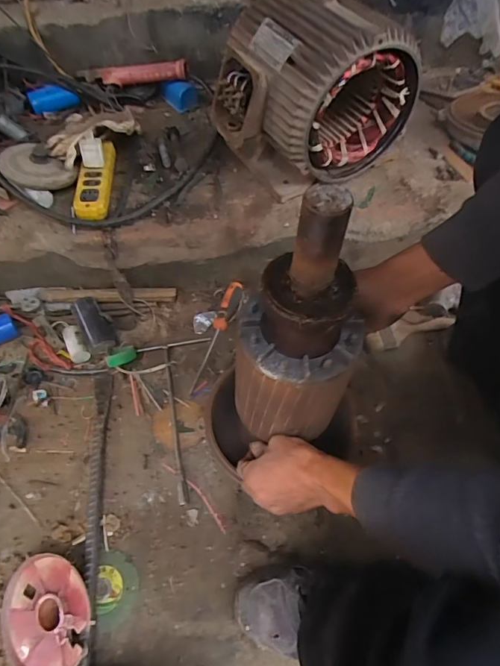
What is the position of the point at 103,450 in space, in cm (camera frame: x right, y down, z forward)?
(-24.5, 19.6, 71.3)

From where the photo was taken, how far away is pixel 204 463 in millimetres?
712

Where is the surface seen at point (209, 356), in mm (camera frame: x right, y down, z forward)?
(-79, 44, 829)

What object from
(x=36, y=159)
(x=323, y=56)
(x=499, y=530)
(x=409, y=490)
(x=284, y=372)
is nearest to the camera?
(x=499, y=530)

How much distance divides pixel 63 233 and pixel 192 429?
44.4cm

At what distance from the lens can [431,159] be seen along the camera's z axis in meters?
0.903

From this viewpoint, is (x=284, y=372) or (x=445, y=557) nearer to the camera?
(x=445, y=557)

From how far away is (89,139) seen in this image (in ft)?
2.659

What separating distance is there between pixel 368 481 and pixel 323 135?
0.665 m

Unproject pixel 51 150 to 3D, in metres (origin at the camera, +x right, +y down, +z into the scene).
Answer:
(-0.393, -0.362, 0.838)

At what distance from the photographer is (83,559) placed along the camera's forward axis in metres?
0.615

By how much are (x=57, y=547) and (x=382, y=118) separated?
35.33 inches

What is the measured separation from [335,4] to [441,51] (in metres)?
0.535

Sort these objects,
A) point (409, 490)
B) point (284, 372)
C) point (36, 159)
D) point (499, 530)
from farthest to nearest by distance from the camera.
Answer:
point (36, 159) > point (284, 372) > point (409, 490) > point (499, 530)

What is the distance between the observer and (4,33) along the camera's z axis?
100.9cm

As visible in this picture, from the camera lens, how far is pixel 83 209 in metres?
0.790

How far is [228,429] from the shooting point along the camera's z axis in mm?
668

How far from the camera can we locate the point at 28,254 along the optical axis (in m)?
0.801

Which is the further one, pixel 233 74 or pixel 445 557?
pixel 233 74

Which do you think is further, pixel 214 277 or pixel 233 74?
pixel 214 277

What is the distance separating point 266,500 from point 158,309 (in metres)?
0.501

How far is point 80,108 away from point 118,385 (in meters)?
0.716

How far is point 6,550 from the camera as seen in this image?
62.7 cm
